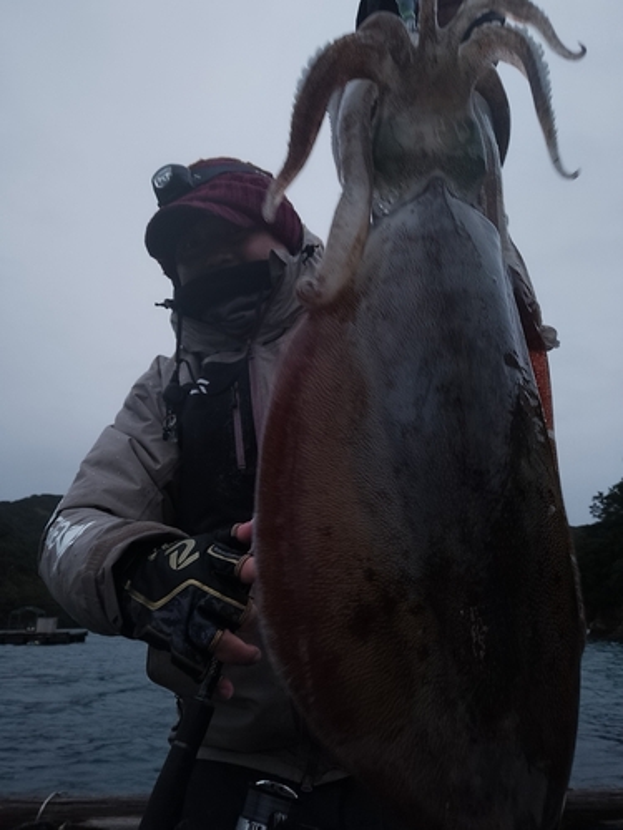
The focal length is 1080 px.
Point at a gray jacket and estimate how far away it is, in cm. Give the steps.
Location: (145, 515)
Endpoints: (185, 321), (200, 754)
Apparent size = √((200 - 185)² + (754 - 321)²) = 433 px
Physical size ≈ 59.5 cm
Distance = focal length × physical size / apparent size = 1080 × 59.5 / 433 = 148.4 cm
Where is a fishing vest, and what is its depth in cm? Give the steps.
Location: (215, 449)
Endpoints: (211, 532), (218, 364)
Apparent size = √((218 - 211)² + (532 - 364)²) = 168 px
Physical size ≈ 24.4 cm
Distance = focal length × physical size / apparent size = 1080 × 24.4 / 168 = 156.9 cm
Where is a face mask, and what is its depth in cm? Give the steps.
Location: (228, 297)
Endpoints: (175, 309), (271, 288)
Apparent size = √((271 - 175)² + (309 - 288)²) = 98 px
Physical size ≈ 15.0 cm
Distance = focal length × physical size / apparent size = 1080 × 15.0 / 98 = 165.3 cm
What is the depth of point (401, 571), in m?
1.011
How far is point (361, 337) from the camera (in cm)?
105.3
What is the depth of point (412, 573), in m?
1.010
